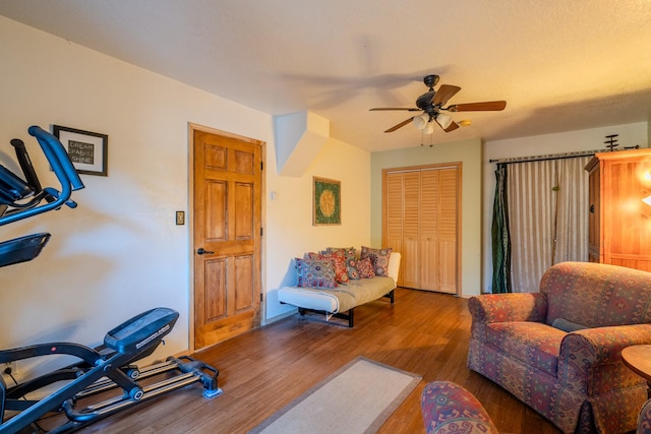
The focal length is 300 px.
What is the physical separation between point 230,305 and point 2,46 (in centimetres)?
257

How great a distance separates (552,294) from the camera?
8.06 feet

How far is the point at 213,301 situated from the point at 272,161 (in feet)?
5.66

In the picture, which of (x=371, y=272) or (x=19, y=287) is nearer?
(x=19, y=287)

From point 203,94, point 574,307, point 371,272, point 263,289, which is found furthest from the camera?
point 371,272

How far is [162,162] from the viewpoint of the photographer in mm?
2594

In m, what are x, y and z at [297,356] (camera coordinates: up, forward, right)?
(-1.29, 2.74, -0.26)

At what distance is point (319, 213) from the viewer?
439 centimetres

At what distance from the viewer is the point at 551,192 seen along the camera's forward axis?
14.0ft

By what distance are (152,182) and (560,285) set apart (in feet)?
11.5

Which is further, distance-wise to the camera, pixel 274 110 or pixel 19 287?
pixel 274 110

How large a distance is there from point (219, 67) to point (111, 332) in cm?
212

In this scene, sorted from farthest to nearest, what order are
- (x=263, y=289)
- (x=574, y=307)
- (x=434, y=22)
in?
(x=263, y=289)
(x=574, y=307)
(x=434, y=22)

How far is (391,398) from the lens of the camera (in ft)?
6.81

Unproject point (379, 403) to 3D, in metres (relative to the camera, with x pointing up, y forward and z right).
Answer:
(-1.28, 2.03, 0.37)

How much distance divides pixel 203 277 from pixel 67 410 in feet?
4.42

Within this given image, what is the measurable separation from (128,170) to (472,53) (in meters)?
2.80

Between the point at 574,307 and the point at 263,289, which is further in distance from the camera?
the point at 263,289

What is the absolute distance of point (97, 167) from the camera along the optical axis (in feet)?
7.20

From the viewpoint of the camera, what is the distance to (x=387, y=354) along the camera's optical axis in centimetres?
277

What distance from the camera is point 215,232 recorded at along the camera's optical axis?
3018mm

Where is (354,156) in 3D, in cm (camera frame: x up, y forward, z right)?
(108, 523, 51)

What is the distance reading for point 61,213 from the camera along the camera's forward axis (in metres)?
2.02
